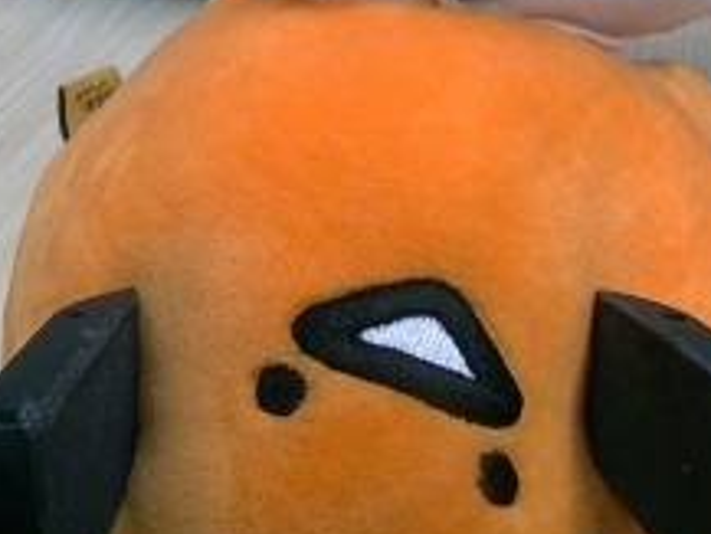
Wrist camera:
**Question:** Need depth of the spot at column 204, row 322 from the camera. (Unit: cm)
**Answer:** About 8.4 centimetres.

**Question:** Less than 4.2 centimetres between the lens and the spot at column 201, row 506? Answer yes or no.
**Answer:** No.

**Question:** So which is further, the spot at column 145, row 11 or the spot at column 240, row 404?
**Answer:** The spot at column 145, row 11.

